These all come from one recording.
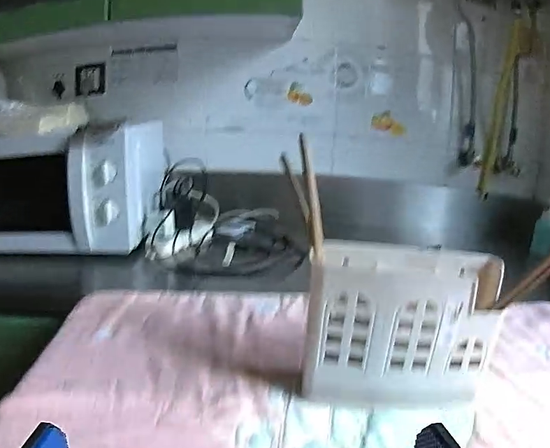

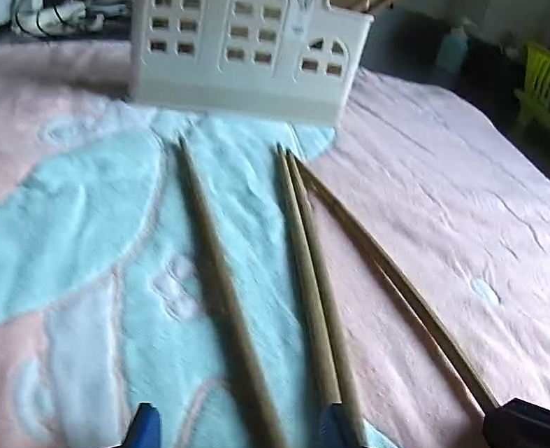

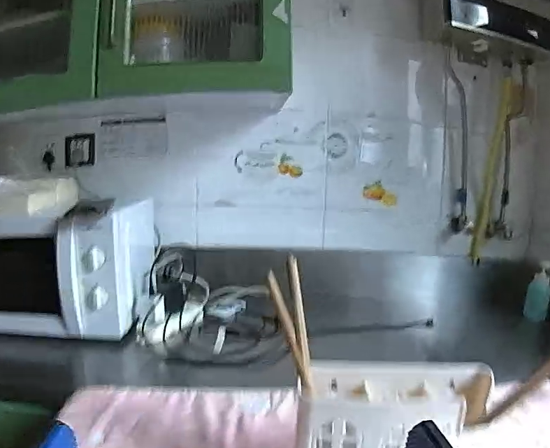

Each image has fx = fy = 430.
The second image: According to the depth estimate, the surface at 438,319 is 21 centimetres from the camera.
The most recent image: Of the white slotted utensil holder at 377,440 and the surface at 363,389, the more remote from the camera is the surface at 363,389.
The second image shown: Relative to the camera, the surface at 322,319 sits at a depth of 18 centimetres.
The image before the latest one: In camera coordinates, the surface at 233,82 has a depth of 34 centimetres.
